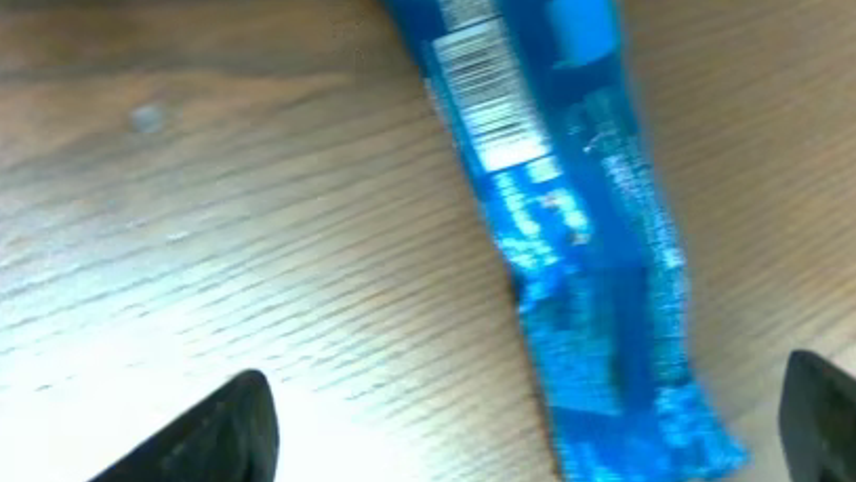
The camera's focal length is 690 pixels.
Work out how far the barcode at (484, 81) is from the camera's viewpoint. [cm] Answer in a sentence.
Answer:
It's about 17.4cm away.
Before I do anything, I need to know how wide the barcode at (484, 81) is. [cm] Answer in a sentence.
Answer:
It's about 1.9cm across.
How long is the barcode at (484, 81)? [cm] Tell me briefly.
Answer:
Roughly 3.7cm at its longest.
